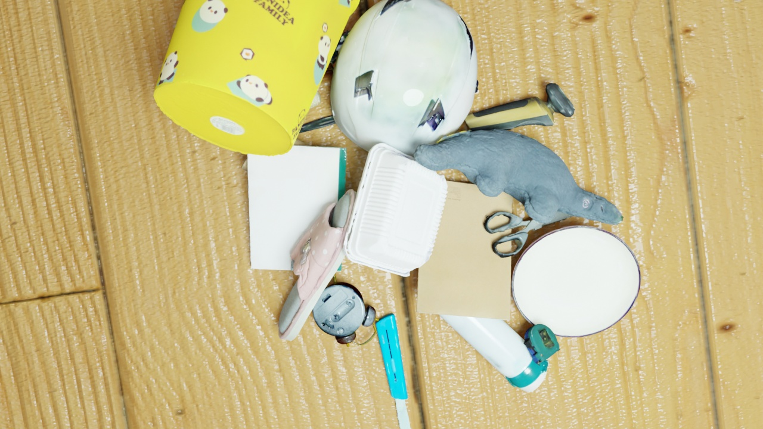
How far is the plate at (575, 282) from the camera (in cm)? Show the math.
Edge pixels: (511, 281), (640, 281)
Real size across the view ≈ 20.3 cm
Apparent size = 640 - 511 = 129 px
Focal length ≈ 550 px
Distance from the camera = focal length · real size / apparent size = 550 · 20.3 / 129 = 86.6 cm
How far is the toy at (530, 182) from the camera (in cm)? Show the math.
Edge pixels: (448, 137), (620, 221)
Real size across the view ≈ 28.9 cm
Apparent size = √((620 - 448)² + (221 - 137)²) = 191 px
Distance from the camera = focal length · real size / apparent size = 550 · 28.9 / 191 = 83.2 cm
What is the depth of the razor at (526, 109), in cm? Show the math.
Edge pixels: (470, 129), (564, 94)
Real size across the view ≈ 15.9 cm
Apparent size = √((564 - 470)² + (129 - 94)²) = 100 px
Distance from the camera = focal length · real size / apparent size = 550 · 15.9 / 100 = 87.5 cm
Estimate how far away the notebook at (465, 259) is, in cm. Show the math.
Edge pixels: (465, 182), (465, 316)
Real size across the view ≈ 20.7 cm
Apparent size = 316 - 182 = 134 px
Distance from the camera = focal length · real size / apparent size = 550 · 20.7 / 134 = 85.0 cm
